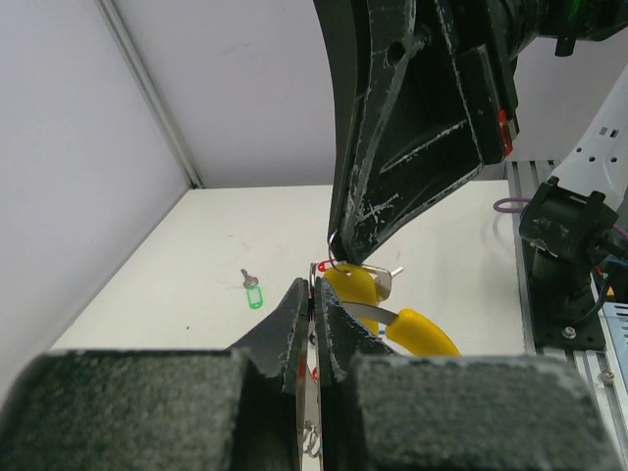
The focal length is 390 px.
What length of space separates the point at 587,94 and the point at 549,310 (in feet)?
1.264

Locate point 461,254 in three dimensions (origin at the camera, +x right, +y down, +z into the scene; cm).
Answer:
(22.1, 2.3, 57.7)

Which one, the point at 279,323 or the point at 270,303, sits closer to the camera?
the point at 279,323

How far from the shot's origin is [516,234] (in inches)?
22.94

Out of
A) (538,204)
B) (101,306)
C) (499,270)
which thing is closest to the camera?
(538,204)

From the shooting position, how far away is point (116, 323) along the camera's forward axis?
63.9cm

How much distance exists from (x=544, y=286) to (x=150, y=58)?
831 mm

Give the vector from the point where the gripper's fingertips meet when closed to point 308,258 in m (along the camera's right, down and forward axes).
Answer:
(-0.010, 0.014, 0.501)

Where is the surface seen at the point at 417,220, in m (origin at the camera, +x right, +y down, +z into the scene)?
(0.176, -0.033, 0.659)

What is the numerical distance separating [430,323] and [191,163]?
0.897 m

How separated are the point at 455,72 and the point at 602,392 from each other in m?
0.404

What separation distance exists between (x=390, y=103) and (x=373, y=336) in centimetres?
9.6

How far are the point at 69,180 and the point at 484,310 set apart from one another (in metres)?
0.716

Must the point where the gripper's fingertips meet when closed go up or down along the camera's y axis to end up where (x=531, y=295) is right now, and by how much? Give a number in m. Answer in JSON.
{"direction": "down", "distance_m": 0.054}

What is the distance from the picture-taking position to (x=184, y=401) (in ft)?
0.104

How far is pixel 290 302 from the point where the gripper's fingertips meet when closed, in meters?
0.036

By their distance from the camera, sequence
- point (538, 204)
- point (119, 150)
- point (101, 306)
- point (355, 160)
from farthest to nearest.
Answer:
point (119, 150)
point (101, 306)
point (538, 204)
point (355, 160)

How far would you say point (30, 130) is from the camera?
0.624m

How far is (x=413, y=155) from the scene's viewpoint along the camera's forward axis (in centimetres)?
16.2

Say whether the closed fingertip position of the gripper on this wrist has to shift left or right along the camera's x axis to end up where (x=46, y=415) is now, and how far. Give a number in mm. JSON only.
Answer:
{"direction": "left", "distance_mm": 22}

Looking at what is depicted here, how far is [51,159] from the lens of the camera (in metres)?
0.655

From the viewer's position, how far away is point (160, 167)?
35.08 inches

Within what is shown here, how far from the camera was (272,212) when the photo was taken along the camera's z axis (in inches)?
30.68

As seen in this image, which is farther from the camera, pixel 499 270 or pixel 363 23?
pixel 499 270

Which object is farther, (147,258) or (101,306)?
(147,258)

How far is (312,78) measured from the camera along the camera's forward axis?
717 mm

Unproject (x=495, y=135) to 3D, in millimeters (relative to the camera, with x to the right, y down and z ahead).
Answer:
(78, -45, 165)
